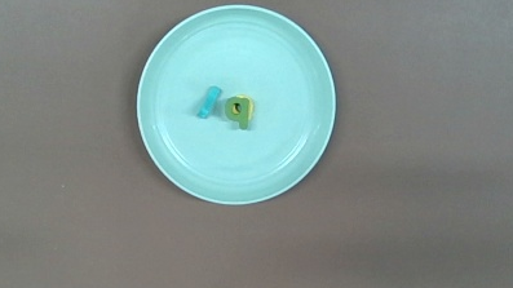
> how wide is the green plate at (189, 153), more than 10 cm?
yes
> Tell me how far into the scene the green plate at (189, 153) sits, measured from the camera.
approximately 53.1 cm
